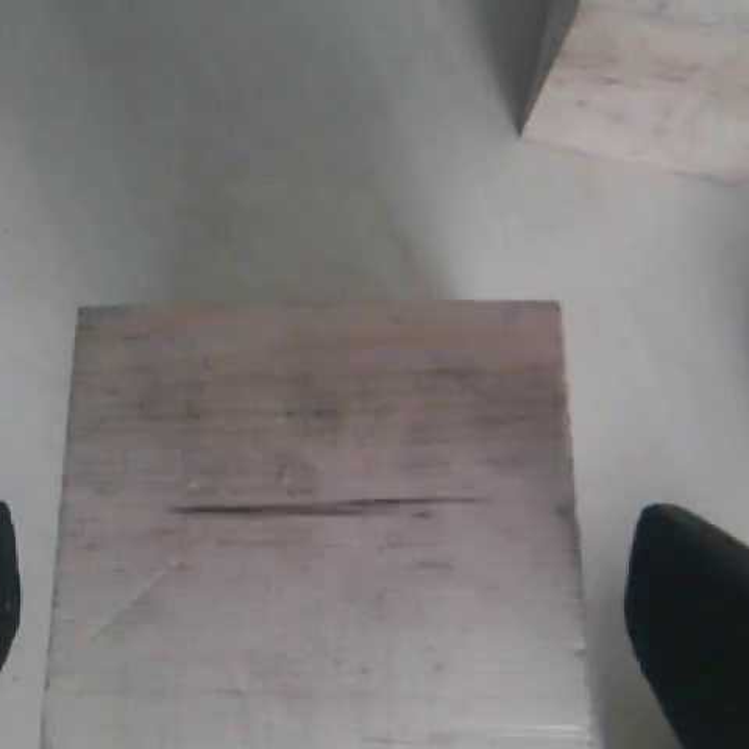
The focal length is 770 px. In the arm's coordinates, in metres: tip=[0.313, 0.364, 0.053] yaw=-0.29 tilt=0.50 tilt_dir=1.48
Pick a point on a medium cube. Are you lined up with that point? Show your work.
Medium cube: pixel (678, 77)
Where the gripper would land: (318, 548)
Error right in the image ≈ 0.073 m
Error up in the image ≈ 0.098 m
Image right, in the arm's axes = (cos(yaw), sin(yaw)) = (cos(-0.29), sin(-0.29)) = (0.958, -0.286)
Image up, in the arm's axes = (-sin(yaw), cos(yaw)) = (0.286, 0.958)
Move = error right × image right + error up × image up = 0.073 × (0.958, -0.286) + 0.098 × (0.286, 0.958) = (0.098, 0.073) m
Goal = tip + move = (0.313, 0.364) + (0.098, 0.073) = (0.411, 0.437) m
Distance to move = √(0.098² + 0.073²) = 0.122 m
Lined up (within 0.02 m)? 0.122 ≥ 0.02, so no
